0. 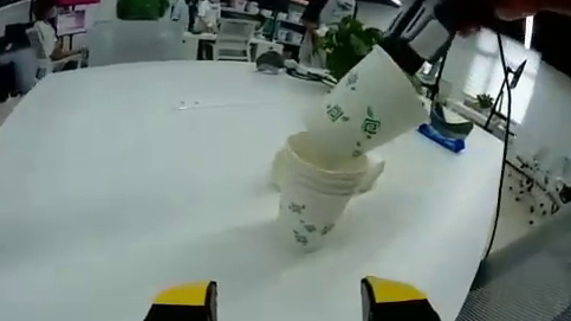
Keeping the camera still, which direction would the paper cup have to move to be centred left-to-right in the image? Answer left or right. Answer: left
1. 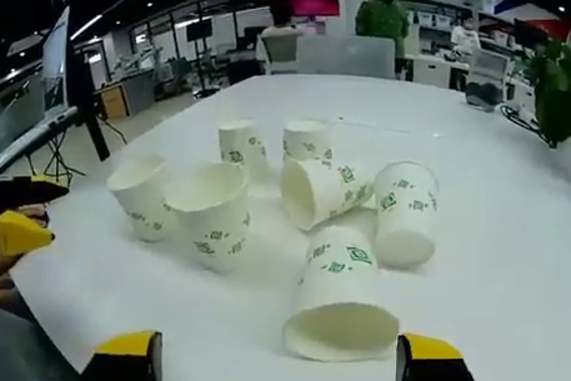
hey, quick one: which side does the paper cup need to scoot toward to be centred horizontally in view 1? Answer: right
